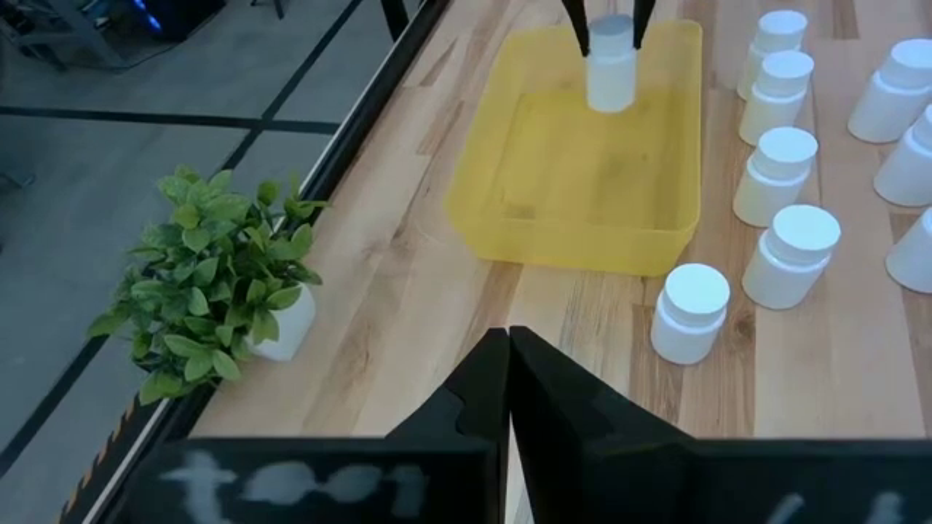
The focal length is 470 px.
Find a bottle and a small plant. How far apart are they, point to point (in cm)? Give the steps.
Bottle: pixel (797, 242), depth ≈ 28.2 cm
Small plant: pixel (219, 271), depth ≈ 31.8 cm
Gap in the image plane ≈ 36.8 cm
Depth gap = 31.8 − 28.2 = 3.6 cm
Straight-line distance = √(gap in the image plane² + depth gap²) = √(36.8² + 3.6²) = 37.0 cm
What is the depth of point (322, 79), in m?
2.103
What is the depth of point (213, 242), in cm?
31.6
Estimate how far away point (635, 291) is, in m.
0.364
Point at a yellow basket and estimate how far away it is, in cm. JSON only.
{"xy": [574, 195], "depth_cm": 43.0}
